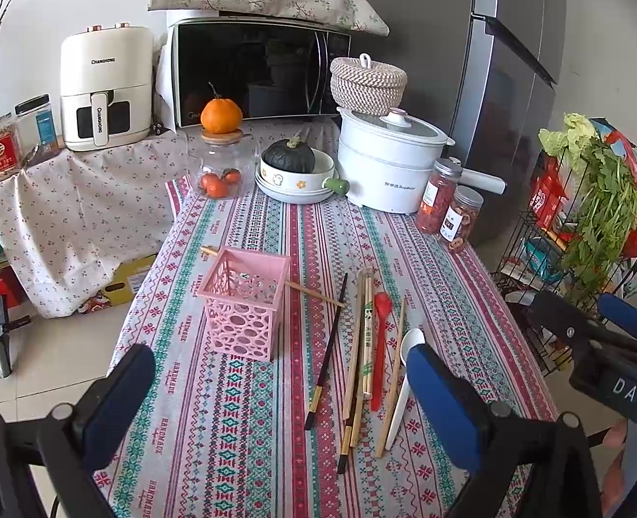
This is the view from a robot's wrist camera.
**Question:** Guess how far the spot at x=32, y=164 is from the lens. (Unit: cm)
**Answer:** 42 cm

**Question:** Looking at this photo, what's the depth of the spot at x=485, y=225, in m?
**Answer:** 1.08 m

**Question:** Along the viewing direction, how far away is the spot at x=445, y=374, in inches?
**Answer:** 3 in

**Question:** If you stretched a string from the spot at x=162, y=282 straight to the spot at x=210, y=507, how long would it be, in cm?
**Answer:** 30 cm

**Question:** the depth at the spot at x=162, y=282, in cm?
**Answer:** 38 cm

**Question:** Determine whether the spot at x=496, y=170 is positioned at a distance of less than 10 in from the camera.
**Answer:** No

